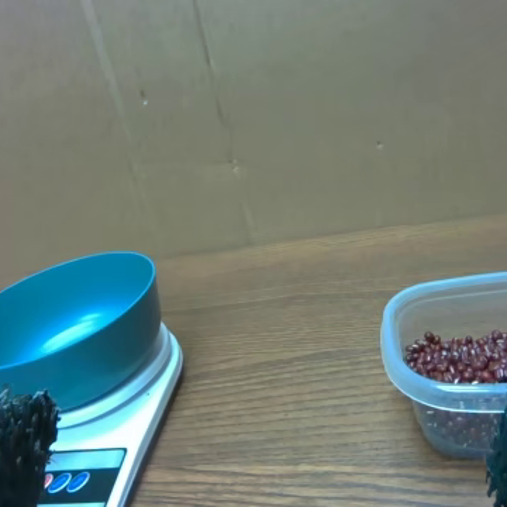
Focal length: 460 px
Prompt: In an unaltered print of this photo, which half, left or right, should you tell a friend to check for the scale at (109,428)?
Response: left

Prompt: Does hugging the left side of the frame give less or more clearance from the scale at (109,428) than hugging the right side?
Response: less

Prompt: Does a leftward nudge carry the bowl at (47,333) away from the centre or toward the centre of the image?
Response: away from the centre

